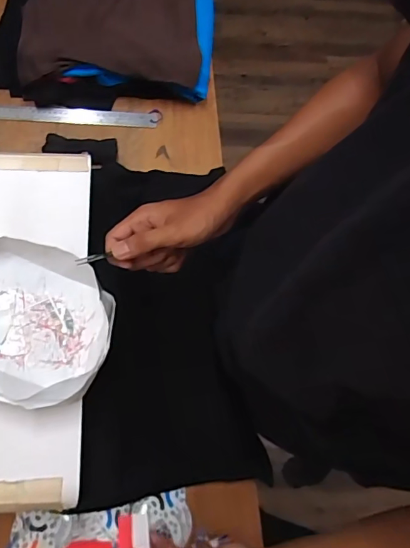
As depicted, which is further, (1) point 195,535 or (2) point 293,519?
(2) point 293,519

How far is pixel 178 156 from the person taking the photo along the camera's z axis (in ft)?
2.575

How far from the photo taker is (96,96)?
754mm

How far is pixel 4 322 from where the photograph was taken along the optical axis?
20.32 inches

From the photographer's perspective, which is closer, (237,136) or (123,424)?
(123,424)

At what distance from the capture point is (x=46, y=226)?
553 mm

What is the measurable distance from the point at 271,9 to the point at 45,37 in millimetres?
1530

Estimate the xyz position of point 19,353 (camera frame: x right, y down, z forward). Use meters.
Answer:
(-0.210, 0.084, 0.517)

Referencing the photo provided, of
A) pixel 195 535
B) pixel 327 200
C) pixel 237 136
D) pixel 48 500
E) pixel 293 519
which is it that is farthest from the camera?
pixel 237 136

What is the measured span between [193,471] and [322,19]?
1958mm

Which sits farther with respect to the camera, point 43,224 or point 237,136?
point 237,136

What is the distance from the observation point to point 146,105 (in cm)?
78.4

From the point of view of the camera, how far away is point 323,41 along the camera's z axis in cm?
188.7

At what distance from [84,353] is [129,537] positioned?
8.60 inches

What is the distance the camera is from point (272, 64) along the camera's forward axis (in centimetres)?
178.1

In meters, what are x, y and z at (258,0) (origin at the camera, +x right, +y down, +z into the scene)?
(0.250, -1.227, 1.827)

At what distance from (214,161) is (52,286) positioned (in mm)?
390

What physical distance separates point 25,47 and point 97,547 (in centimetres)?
74.6

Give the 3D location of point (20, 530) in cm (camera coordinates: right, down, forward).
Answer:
(-24.0, 31.1, 64.0)

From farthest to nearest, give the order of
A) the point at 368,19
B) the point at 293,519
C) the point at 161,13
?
1. the point at 368,19
2. the point at 293,519
3. the point at 161,13

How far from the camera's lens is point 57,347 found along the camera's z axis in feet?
1.739

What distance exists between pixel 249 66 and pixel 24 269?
5.032 ft
